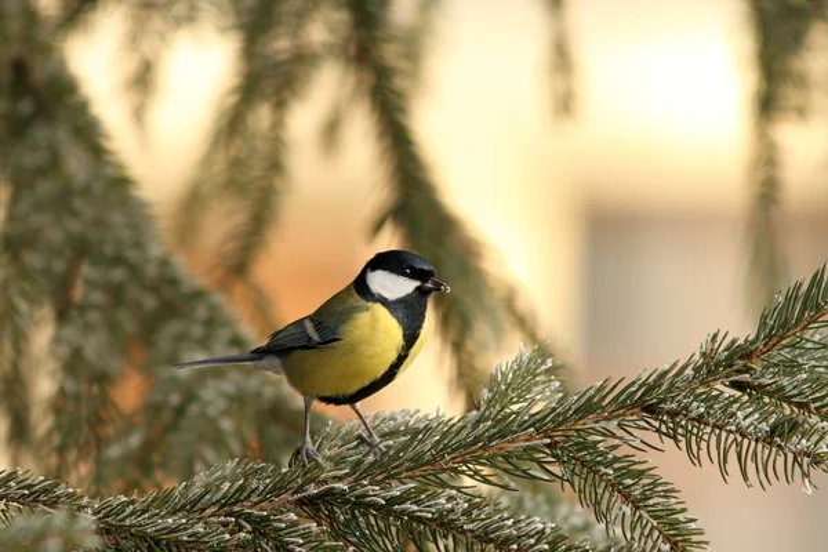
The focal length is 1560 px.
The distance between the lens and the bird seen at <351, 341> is 706 millimetres.
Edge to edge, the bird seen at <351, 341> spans 71 millimetres.
